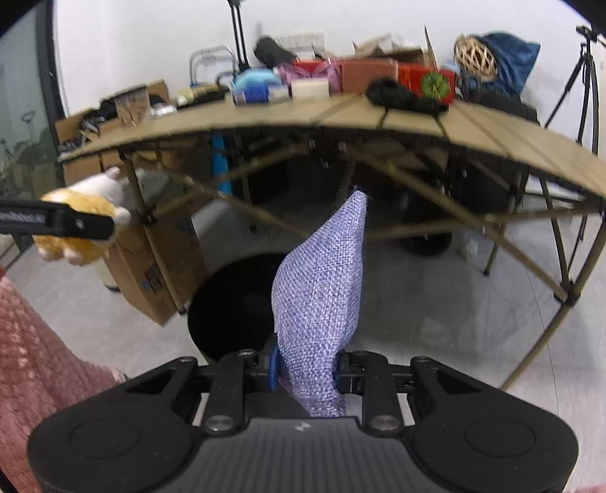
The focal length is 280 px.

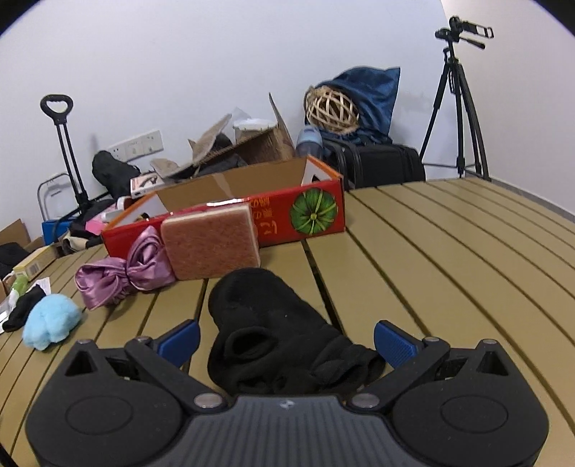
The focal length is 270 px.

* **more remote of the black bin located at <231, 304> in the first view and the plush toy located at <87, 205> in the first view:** The black bin.
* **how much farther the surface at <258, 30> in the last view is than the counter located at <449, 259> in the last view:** 51.3 centimeters.
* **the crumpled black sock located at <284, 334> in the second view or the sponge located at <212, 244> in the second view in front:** The crumpled black sock.
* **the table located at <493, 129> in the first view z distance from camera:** 26.4 centimeters.
